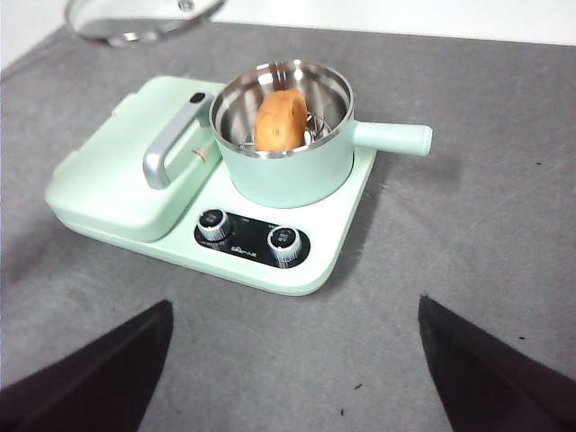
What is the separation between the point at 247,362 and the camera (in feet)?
1.343

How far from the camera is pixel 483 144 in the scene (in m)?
0.550

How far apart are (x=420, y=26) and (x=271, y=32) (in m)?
0.285

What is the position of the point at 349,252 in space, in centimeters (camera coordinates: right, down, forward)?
(6.3, 4.4, 47.3)

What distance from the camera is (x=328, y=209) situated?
44.6 centimetres

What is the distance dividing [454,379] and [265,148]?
351mm

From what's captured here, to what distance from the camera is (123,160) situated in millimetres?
486

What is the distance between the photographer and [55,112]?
73.2 cm

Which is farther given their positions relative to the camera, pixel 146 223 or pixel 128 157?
pixel 128 157

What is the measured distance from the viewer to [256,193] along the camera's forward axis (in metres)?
0.444

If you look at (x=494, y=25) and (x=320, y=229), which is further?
(x=494, y=25)

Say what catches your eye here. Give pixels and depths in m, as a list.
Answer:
- small steamer (290,181): 0.418 m
- griddle handle (171,143): 0.446 m
- potato (280,119): 0.423 m

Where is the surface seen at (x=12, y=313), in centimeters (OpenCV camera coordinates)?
(-33.5, 11.7, 48.0)

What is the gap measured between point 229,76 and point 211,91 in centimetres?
21.0

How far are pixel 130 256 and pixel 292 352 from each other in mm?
244

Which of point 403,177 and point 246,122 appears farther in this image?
point 403,177

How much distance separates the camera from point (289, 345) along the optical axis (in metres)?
0.414

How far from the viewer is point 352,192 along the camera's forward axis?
0.457 metres
